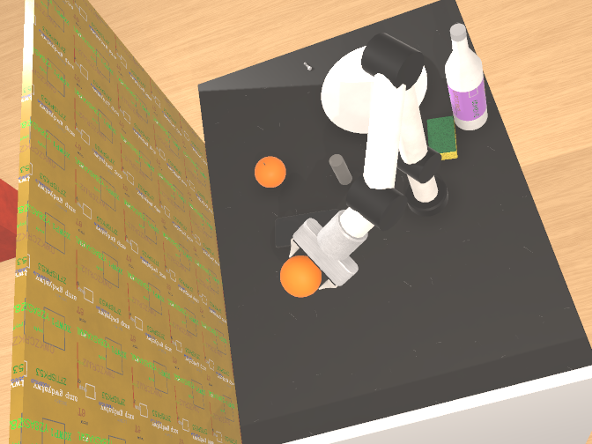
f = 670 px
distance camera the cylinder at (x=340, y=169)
1.51m.
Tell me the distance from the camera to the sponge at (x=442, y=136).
1.50m.
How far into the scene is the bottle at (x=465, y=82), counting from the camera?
1.37m.
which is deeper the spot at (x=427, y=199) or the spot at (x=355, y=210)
The spot at (x=427, y=199).
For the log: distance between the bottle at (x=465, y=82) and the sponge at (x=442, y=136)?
0.16m.
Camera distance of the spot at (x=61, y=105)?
1.30m.
